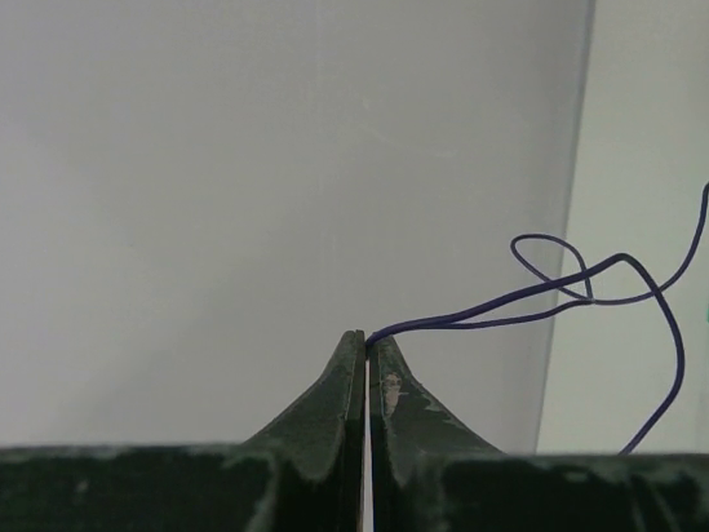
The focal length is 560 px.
depth of the spot at pixel (x=331, y=146)
A rough figure will do. Spell it out. Forty-eight centimetres.
The spot at pixel (x=114, y=340) or the spot at pixel (x=545, y=261): which one is nearer the camera? The spot at pixel (x=114, y=340).
Camera distance of the spot at pixel (x=391, y=229)? A rough figure will do. Spell it out. Fifty-two centimetres.
So how far away from us is the spot at pixel (x=70, y=242) in this picture? A rough figure will do. Spell it out. Forty-five centimetres.
is the camera less than 30 centimetres away from the spot at pixel (x=181, y=100) No.
Does the gap between the lens and the spot at pixel (x=651, y=134) exceed 100 centimetres? No.
